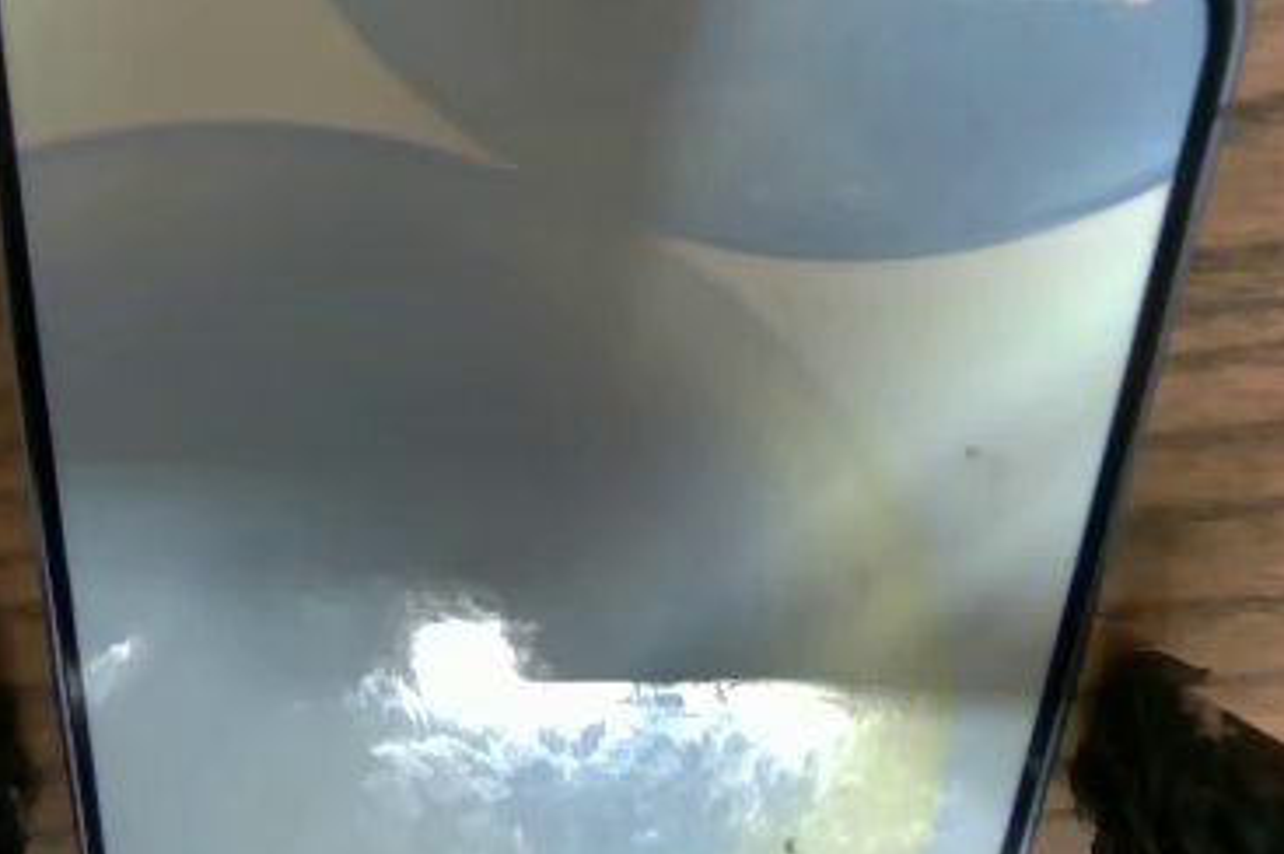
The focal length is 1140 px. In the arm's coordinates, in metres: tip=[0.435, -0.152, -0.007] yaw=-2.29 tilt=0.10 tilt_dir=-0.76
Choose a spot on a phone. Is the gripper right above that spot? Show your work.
Phone: pixel (600, 194)
Spot straight below the gripper: (509, 751)
Offset right in the image ~ 0.005 m
Offset up in the image ~ 0.049 m
Image right, in the arm's axes = (cos(yaw), sin(yaw)) = (cos(-2.29), sin(-2.29)) = (-0.659, -0.752)
Image up, in the arm's axes = (-sin(yaw), cos(yaw)) = (0.752, -0.659)
Move = offset right * image right + offset up * image up = 0.005 * (-0.659, -0.752) + 0.049 * (0.752, -0.659) = (0.034, -0.036) m
New position = tip + move = (0.435, -0.152) + (0.034, -0.036) = (0.469, -0.188) m
Distance to move = sqrt(0.034**2 + (-0.036)**2) = 0.050 m
Lined up (within 0.02 m)? 0.050 >= 0.02, so no
